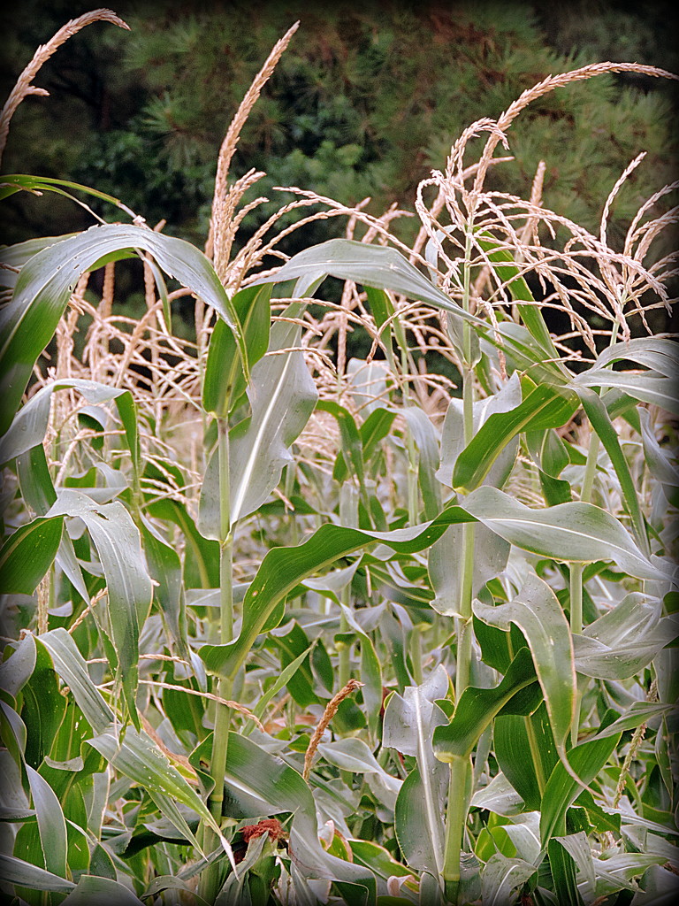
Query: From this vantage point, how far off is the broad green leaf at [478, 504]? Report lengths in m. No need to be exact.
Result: ~1.6 m
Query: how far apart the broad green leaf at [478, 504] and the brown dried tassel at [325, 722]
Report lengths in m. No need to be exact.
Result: ~0.4 m
